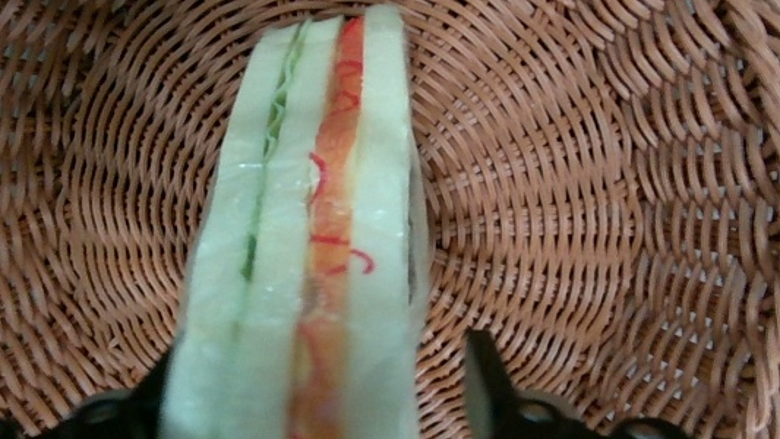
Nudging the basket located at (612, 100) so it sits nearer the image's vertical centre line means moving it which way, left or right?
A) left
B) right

A)

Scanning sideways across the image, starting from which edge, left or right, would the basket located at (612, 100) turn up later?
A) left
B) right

A)

